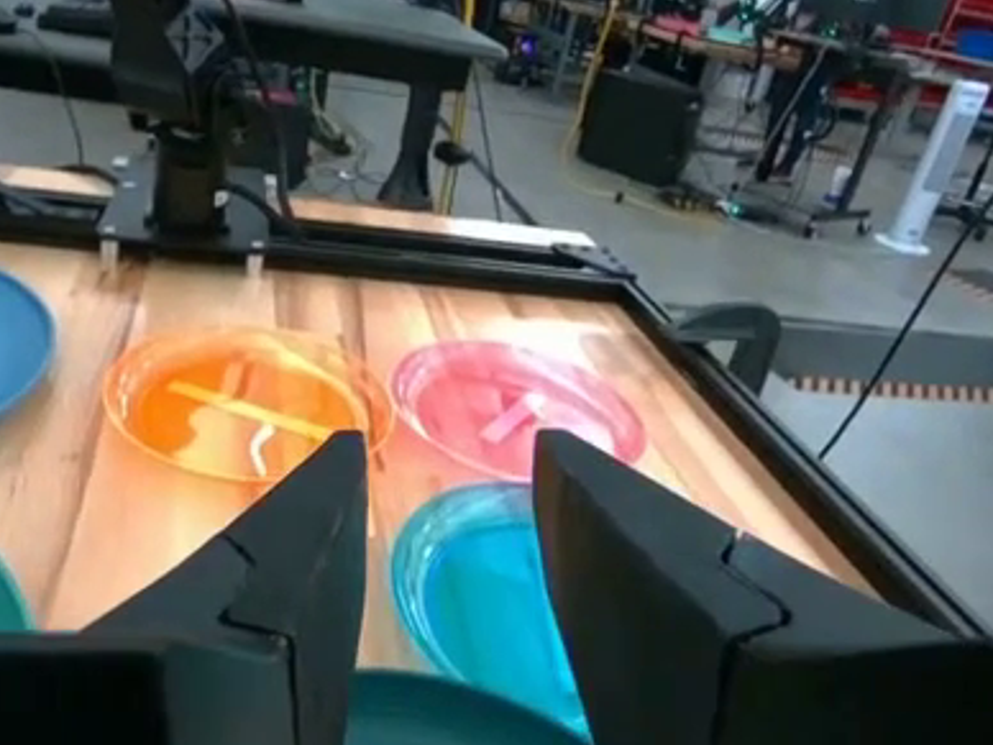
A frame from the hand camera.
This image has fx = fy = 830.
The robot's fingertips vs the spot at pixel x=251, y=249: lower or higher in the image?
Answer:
lower
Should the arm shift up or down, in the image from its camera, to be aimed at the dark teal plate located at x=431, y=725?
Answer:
down
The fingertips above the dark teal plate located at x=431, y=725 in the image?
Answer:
yes
